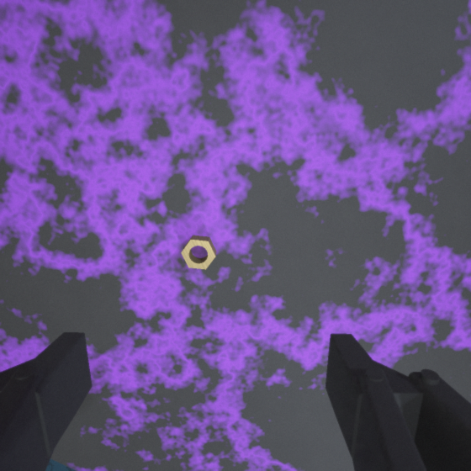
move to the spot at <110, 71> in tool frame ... Left 0.087m, up 0.125m, forward 0.180m.
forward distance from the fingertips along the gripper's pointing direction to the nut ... 0.173m.
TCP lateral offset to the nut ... Left 0.026m.
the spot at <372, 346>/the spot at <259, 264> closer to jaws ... The spot at <259, 264>.
